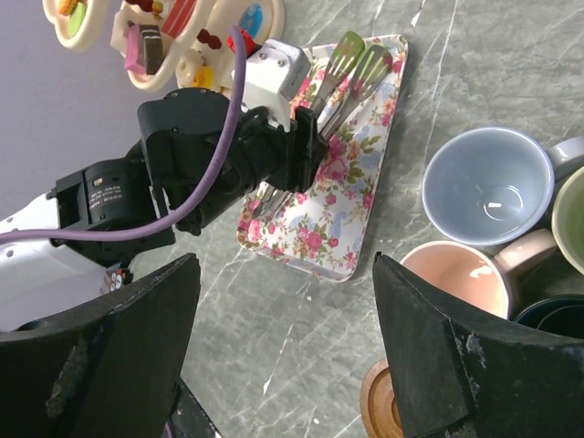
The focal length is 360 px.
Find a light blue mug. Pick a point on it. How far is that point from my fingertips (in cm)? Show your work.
Where the fingertips would meet: pixel (286, 261), depth ≈ 14.9 cm
Light blue mug: pixel (489, 182), depth ≈ 30.1 cm
Forward = object depth - fingertip depth = 30.1 - 14.9 = 15.2 cm
Right of the fingertips ≈ 16.7 cm
Down from the fingertips ≈ -4.8 cm
Straight-line distance = √(forward² + right² + down²) = √(15.2² + 16.7² + (-4.8)²) = 23.1 cm
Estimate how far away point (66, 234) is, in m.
0.264
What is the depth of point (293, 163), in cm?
38.1
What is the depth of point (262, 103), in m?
0.328
